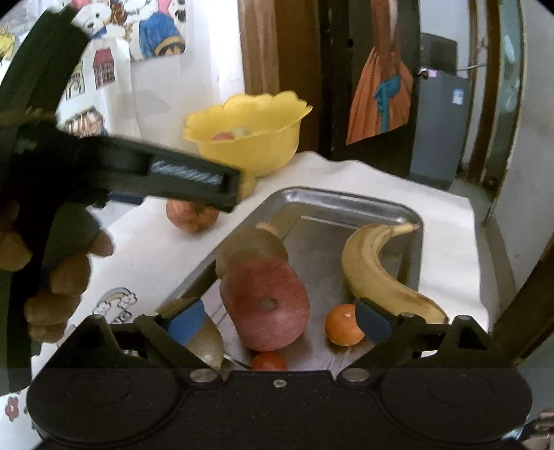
<question>The spot at pixel (314,222) or the spot at pixel (295,22), which one's closer?
Options: the spot at pixel (295,22) | the spot at pixel (314,222)</question>
<answer>the spot at pixel (314,222)</answer>
<question>The spot at pixel (67,282) or the spot at pixel (231,328), which one's closer?
Options: the spot at pixel (67,282) | the spot at pixel (231,328)</question>
<answer>the spot at pixel (67,282)</answer>
<question>The spot at pixel (329,229) or the spot at pixel (127,313), which one's closer?
Options: the spot at pixel (329,229) | the spot at pixel (127,313)</question>
<answer>the spot at pixel (127,313)</answer>
<question>depth from camera for the spot at pixel (97,180)
Options: 0.012 m | 0.023 m | 0.045 m | 0.085 m</question>
<answer>0.085 m</answer>
<question>If you stretched a string from the spot at pixel (329,229) straight to the spot at pixel (314,222), how long would it be?
Options: 0.007 m | 0.023 m | 0.013 m | 0.004 m</question>
<answer>0.023 m</answer>
<question>If you stretched a string from the spot at pixel (231,328) straight to the spot at pixel (97,180), how long would it be?
Options: 0.306 m | 0.165 m | 0.089 m</question>
<answer>0.165 m</answer>
